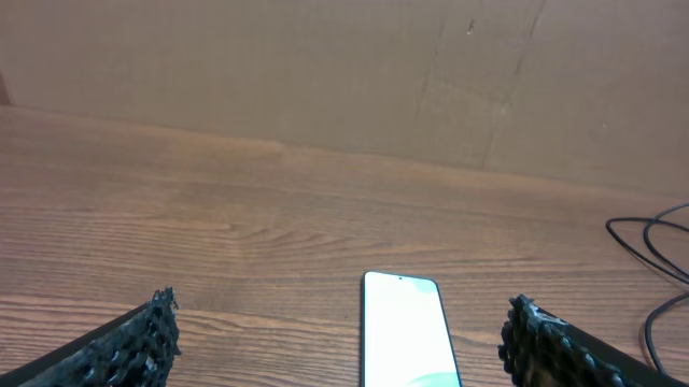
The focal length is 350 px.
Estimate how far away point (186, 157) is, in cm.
51.3
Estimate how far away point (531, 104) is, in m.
0.60
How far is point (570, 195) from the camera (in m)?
0.61
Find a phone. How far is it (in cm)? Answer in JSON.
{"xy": [407, 353], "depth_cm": 27.8}
